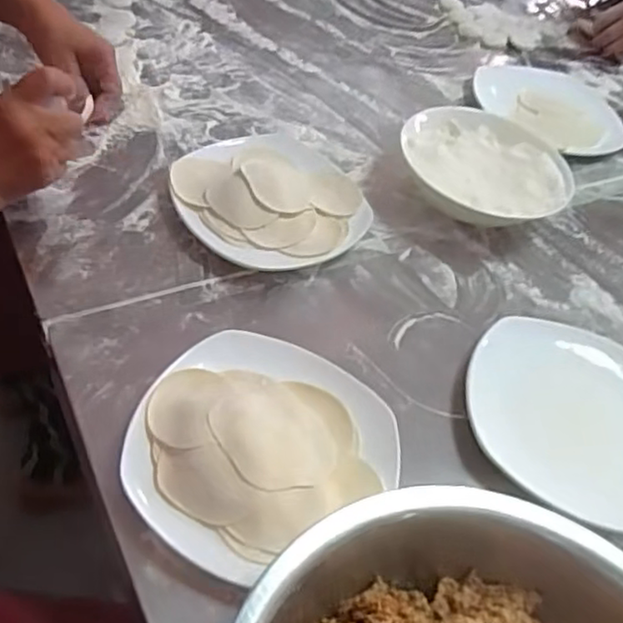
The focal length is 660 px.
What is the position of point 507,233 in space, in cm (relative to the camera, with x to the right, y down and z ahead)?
(19.3, -7.9, 68.8)

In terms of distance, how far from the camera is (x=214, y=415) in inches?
17.58

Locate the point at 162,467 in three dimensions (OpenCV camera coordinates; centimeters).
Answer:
(-9.9, 10.3, 43.0)

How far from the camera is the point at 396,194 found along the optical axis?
70.3 centimetres

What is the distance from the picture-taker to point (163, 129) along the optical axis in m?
0.698

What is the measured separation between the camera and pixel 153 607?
1.315 ft

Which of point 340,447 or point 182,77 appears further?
point 182,77

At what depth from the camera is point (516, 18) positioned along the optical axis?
3.469 feet

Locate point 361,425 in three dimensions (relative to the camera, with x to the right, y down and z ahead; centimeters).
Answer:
(3.5, 8.3, 48.9)

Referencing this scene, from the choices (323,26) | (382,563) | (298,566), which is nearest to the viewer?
(298,566)

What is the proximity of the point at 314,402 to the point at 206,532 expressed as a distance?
0.410 feet

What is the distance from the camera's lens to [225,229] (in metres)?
0.588

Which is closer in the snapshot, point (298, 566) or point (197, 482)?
point (298, 566)

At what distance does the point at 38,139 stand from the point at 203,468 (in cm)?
29.2

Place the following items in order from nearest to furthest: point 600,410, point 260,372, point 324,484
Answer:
point 324,484, point 260,372, point 600,410

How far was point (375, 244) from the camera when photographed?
2.114ft

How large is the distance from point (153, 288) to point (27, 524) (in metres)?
0.634

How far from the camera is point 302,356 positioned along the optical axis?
51.5cm

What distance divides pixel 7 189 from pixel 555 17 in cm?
93.1

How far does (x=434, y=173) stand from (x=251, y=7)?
1.506 feet

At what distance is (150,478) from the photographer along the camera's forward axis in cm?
42.8

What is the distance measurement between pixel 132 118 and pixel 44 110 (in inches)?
7.71

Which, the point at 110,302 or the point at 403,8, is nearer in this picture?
the point at 110,302
